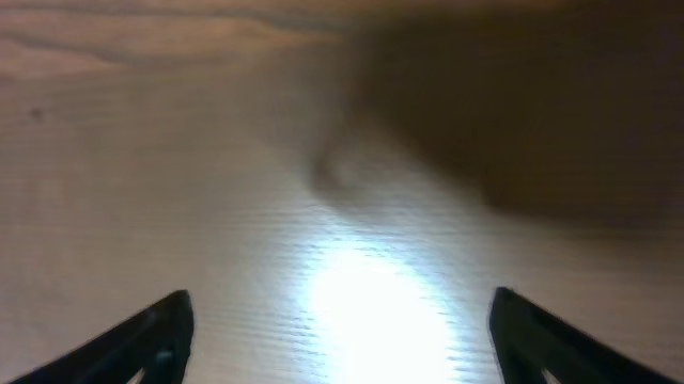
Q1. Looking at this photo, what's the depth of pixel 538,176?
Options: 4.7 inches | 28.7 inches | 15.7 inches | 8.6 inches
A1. 4.7 inches

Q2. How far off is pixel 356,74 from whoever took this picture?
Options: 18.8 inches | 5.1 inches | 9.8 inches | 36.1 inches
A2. 5.1 inches

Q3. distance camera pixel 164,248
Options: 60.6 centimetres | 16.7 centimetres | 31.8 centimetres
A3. 16.7 centimetres

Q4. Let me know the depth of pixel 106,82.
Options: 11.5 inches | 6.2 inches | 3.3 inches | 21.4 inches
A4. 6.2 inches

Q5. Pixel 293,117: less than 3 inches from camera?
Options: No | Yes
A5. No

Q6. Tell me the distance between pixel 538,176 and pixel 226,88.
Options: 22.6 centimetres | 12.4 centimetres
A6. 12.4 centimetres

